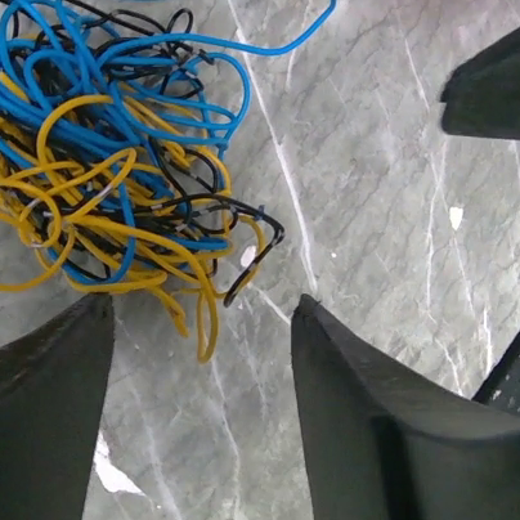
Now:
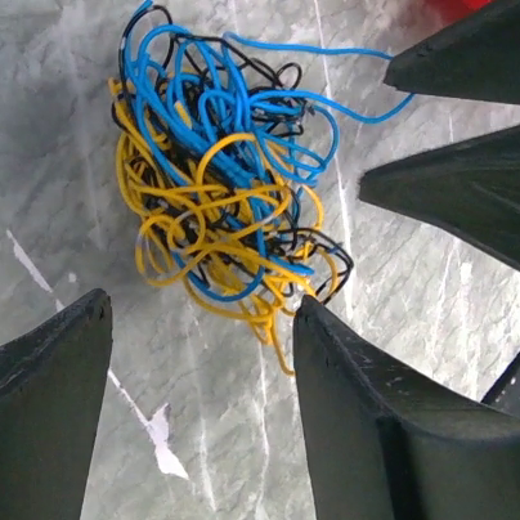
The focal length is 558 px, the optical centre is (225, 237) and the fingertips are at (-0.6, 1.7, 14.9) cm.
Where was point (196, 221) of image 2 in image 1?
[48, 207]
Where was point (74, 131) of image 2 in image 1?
out of view
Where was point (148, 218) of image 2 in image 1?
[14, 214]
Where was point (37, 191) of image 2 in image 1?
out of view
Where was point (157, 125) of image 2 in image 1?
out of view
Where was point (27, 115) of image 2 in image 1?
out of view
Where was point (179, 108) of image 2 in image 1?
[7, 80]
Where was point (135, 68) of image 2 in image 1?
out of view
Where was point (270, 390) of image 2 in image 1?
[228, 384]
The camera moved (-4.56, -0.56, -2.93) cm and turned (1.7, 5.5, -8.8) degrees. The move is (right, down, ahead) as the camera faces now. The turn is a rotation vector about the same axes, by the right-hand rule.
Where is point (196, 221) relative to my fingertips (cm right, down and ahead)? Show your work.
Same point in image 1: (48, 207)
Lens distortion: small
Without the rotation = (48, 207) rotated by (-1.7, -5.5, 8.8) degrees = (-7, 191)
Shift in x = -7 - 196 = -203 px
Pixels from centre = -7 - 225 = -232 px
Depth = (focal length × move right - pixels from centre × move ahead) / shift = (558 × (-4.56) - (-232) × (-2.93)) / (-203) = (-2544.48 - 679.76) / (-203) = -3224.24 / (-203) = 15.9 cm
Right of the camera = (x - centre x) × depth / focal length = (196 - 225) × 15.9 / 558 = -0.8 cm
Down from the camera = (y - centre y) × depth / focal length = (221 - 237) × 15.9 / 558 = -0.5 cm
Offset = (right, down, depth) - fingertips = (-0.8, -0.5, 15.9) - (-0.6, 1.7, 14.9) = (-0.2, -2.2, 1.0) cm
Would the fingertips close on that exact spot? no
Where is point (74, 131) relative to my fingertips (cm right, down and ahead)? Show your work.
Same point in image 1: out of view, so can't triangulate
Estimated depth ≈ 17.7 cm
Right of the camera = (x - centre x) × depth / focal length = (74 - 225) × 17.7 / 558 = -4.8 cm
Down from the camera = (y - centre y) × depth / focal length = (131 - 237) × 17.7 / 558 = -3.4 cm
Offset = (right, down, depth) - fingertips = (-4.8, -3.4, 17.7) - (-0.6, 1.7, 14.9) = (-4.2, -5.1, 2.8) cm
Would the fingertips close on that exact spot? no
